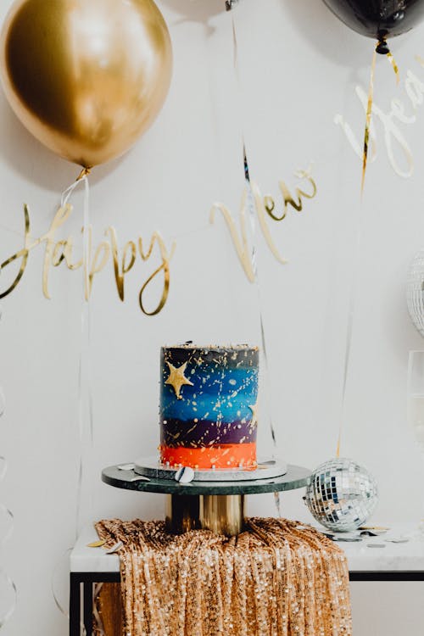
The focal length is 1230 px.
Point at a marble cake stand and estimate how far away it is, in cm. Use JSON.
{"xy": [205, 497], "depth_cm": 175.2}
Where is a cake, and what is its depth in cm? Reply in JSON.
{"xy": [209, 407], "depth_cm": 173.5}
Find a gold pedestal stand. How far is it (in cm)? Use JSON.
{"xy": [205, 513], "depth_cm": 175.3}
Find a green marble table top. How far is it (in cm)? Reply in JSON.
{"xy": [207, 487], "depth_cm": 167.7}
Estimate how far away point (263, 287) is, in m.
2.049
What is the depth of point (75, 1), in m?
1.853
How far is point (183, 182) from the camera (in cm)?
205.6
